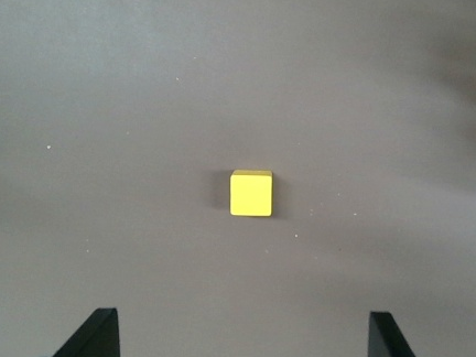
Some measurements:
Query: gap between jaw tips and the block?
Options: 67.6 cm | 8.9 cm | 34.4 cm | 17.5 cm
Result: 34.4 cm
